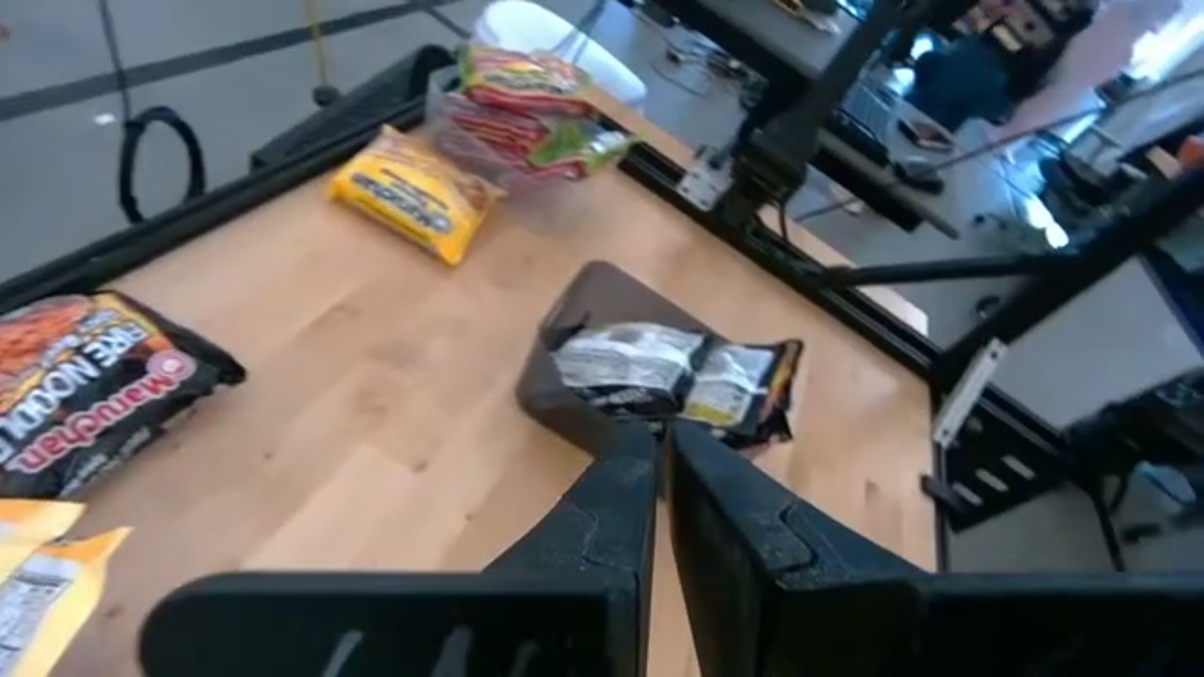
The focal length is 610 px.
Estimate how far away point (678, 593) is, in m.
0.467
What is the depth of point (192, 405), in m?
0.373
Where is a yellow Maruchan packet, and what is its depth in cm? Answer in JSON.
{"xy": [399, 181], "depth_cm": 56.8}
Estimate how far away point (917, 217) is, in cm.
108.3
